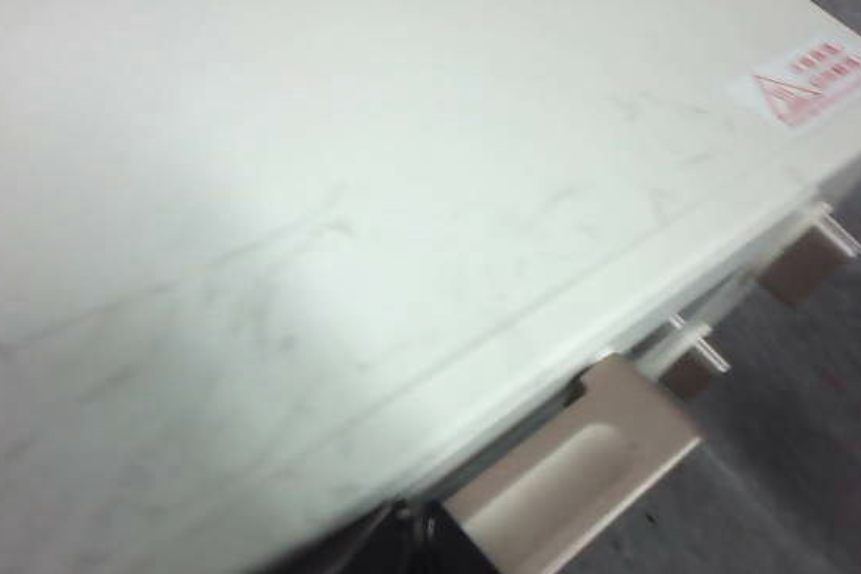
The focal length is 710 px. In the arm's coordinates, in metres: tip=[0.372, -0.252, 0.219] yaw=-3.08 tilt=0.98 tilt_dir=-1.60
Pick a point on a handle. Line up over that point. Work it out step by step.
Handle: pixel (582, 485)
Where the gripper would land: (418, 497)
Offset right in the image: about 0.031 m
Offset up in the image: about 0.004 m
Image right, in the arm's axes = (cos(yaw), sin(yaw)) = (cos(-3.08), sin(-3.08)) = (-0.998, -0.062)
Image up, in the arm's axes = (-sin(yaw), cos(yaw)) = (0.062, -0.998)
Move = offset right * image right + offset up * image up = 0.031 * (-0.998, -0.062) + 0.004 * (0.062, -0.998) = (-0.031, -0.006) m
Target = tip + move = (0.372, -0.252) + (-0.031, -0.006) = (0.341, -0.258) m
Length of the move = sqrt((-0.031)^2 + (-0.006)^2) = 0.032 m
Lined up to begin with (within 0.02 m)? 0.032 >= 0.02, so no
